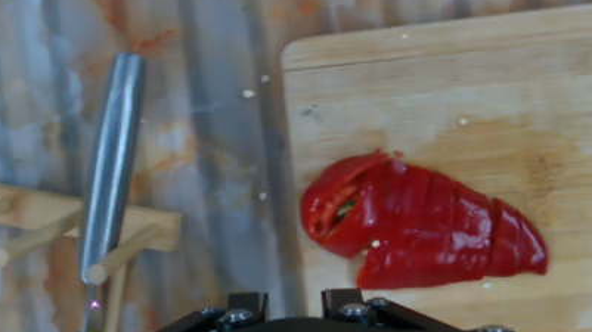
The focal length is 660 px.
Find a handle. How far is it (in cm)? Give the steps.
Position in the image: (114, 146)
Edge pixels: (90, 165), (129, 171)
Apparent span = √((129 − 90)² + (171 − 165)²) = 39 px
Actual span ≈ 2.1 cm
Distance = focal length × actual span / apparent span = 660 × 2.1 / 39 = 35.5 cm
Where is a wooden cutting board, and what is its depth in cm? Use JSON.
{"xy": [586, 108], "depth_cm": 37.0}
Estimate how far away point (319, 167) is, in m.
0.380
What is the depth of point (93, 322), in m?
0.403
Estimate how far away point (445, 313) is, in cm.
37.8
